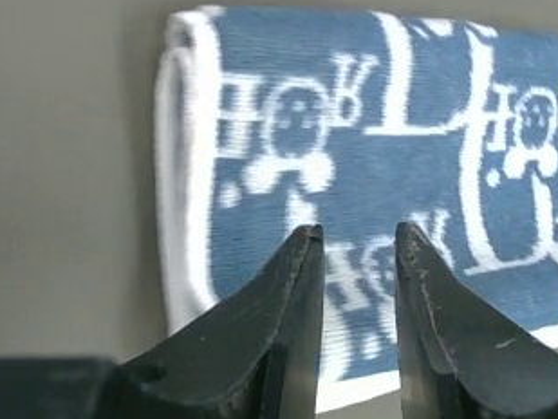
1. I'm wondering how far the spot at pixel 371,223 is from the spot at pixel 165,71. (Unit: m) Roughly is fine. Answer in JSON.
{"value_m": 0.08}
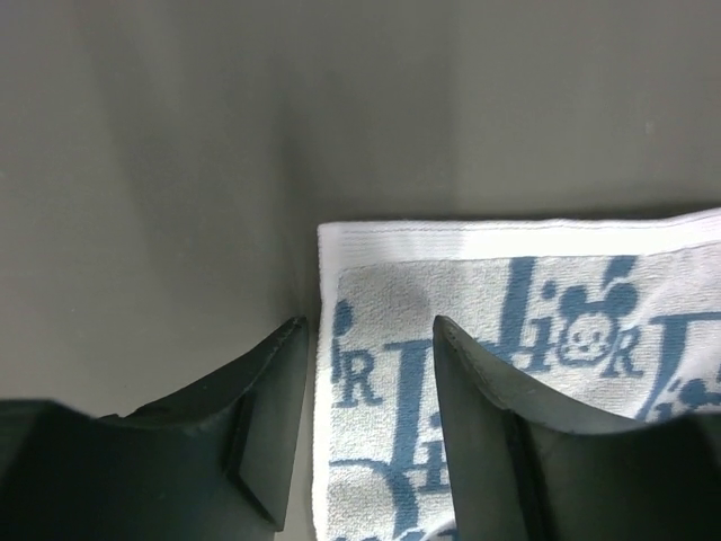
2. I'm wondering how far the spot at pixel 227,361 is from the spot at pixel 227,286. (Unit: m) Roughly is fine. Answer in JSON.
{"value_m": 0.03}
